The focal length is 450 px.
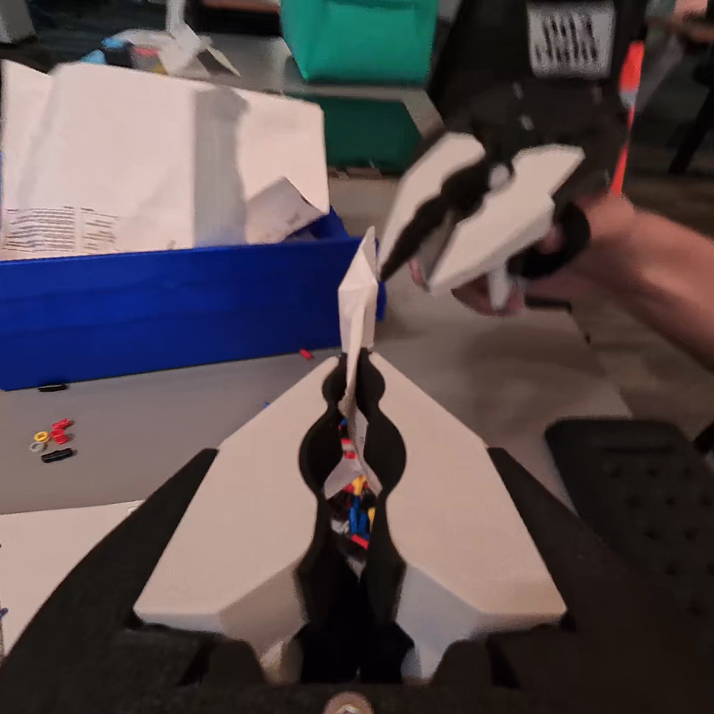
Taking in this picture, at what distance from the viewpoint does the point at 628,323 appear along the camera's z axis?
1693mm

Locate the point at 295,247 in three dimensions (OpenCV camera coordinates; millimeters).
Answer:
(-40, -67, 300)

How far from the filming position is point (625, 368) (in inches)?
59.14

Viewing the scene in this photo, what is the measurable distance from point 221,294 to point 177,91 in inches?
8.26

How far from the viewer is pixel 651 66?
11.130 feet

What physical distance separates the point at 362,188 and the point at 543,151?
44.8 cm

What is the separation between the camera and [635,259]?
281 millimetres

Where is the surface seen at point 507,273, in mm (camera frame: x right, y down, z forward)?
(73, -38, 223)

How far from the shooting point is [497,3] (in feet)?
3.54

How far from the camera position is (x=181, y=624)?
59 mm

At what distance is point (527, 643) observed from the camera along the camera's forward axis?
5.7cm

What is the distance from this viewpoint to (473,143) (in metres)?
0.24

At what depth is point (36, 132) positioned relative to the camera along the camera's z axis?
376 mm

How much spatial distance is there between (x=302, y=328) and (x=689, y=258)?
0.26 m

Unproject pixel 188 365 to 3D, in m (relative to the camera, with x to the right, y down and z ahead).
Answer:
(-0.130, 0.009, 0.347)
